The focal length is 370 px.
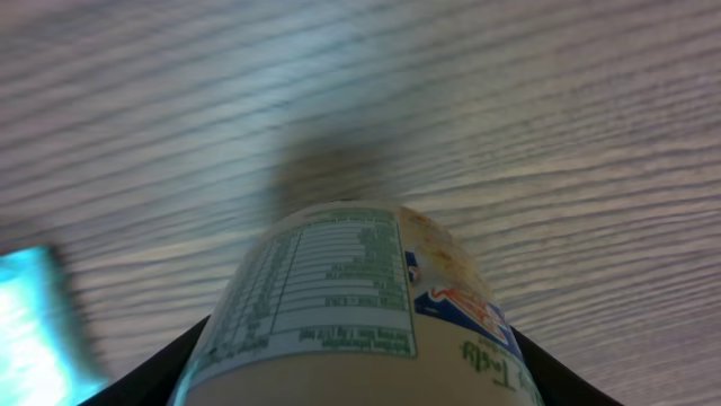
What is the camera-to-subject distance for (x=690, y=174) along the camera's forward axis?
19.9cm

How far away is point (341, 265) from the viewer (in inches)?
2.73

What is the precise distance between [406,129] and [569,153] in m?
0.089

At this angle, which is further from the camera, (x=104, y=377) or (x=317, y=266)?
(x=104, y=377)

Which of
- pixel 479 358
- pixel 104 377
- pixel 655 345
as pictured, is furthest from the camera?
pixel 655 345

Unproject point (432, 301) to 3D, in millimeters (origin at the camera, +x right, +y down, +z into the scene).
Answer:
(13, 18, 64)

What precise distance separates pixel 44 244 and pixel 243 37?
0.448ft

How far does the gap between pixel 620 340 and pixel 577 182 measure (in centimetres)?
10.2

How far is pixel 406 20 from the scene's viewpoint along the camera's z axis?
17.1cm

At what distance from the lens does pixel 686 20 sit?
18.4cm

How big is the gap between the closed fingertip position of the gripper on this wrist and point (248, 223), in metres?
0.104

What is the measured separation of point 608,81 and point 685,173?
0.070m

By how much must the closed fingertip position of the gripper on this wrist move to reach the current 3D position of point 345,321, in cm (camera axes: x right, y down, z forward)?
(-0.2, -1.6, -3.7)

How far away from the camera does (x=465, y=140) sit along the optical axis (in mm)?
184

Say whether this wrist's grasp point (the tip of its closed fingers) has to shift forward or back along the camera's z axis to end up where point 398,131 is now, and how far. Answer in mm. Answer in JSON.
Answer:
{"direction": "forward", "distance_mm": 85}

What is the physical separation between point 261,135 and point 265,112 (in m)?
0.011

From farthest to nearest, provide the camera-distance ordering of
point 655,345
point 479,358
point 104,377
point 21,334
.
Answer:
1. point 655,345
2. point 104,377
3. point 21,334
4. point 479,358

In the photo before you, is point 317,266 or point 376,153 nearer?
point 317,266

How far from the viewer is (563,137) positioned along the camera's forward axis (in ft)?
0.619

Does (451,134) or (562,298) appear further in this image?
(562,298)

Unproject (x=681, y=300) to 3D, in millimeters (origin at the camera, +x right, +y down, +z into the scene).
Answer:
(191, 58, 214)

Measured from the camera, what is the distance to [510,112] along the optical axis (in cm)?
18.4

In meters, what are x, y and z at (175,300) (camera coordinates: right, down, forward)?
(-0.092, 0.050, 0.184)

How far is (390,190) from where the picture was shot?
0.185 metres

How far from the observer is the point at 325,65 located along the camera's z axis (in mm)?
171

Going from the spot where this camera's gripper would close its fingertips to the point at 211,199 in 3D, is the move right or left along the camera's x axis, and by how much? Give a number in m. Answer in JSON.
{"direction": "left", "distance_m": 0.071}

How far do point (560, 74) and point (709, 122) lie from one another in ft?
0.296
